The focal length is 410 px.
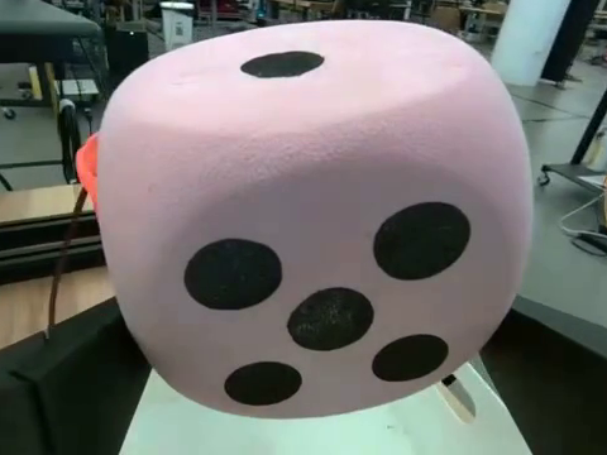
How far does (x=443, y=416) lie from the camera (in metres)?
0.23

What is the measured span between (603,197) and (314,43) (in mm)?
3008

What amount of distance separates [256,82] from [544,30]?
5.55 m

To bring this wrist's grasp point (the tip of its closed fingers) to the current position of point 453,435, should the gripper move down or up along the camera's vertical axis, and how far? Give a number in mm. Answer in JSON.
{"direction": "down", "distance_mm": 92}

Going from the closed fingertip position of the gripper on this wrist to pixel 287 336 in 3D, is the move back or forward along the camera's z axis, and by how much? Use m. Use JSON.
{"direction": "back", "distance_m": 0.037}

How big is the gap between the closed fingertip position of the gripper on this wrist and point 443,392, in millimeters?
166

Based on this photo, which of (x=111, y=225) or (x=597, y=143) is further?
(x=597, y=143)

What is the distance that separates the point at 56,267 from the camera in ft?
1.13

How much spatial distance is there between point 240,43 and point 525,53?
5.52 metres

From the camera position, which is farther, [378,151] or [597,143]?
[597,143]

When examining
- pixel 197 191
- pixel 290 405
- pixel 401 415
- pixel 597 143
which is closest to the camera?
pixel 197 191

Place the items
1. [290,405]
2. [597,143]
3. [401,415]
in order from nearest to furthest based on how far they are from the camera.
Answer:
1. [290,405]
2. [401,415]
3. [597,143]

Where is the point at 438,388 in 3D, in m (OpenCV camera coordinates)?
(0.077, 0.093, 0.241)

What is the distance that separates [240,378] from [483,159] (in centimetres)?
5.7

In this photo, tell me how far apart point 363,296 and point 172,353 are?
3.5cm

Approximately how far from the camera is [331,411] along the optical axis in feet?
0.29

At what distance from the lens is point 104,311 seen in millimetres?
83

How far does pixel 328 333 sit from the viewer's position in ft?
0.24

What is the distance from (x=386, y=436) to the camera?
0.27 m

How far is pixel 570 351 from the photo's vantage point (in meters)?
0.08

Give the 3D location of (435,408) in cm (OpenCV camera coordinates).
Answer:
(7.6, 10.5, 24.2)

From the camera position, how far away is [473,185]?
0.210ft

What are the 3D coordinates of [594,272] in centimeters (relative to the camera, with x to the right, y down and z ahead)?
(142.1, 22.0, 208.8)

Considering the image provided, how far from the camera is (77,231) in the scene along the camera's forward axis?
38.7cm

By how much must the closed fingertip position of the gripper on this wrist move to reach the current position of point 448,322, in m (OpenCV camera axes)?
(0.023, -0.001, -0.031)

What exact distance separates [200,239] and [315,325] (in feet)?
0.09

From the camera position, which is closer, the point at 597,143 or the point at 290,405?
the point at 290,405
